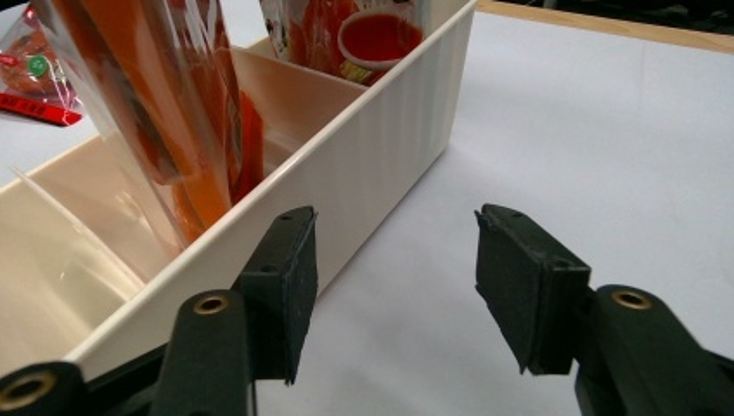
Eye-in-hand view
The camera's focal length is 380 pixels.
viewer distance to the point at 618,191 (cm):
20.7
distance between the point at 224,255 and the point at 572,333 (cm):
8.3
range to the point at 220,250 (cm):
9.8
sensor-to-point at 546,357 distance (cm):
7.3
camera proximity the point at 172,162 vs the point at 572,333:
point at 572,333
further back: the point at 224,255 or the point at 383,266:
point at 383,266
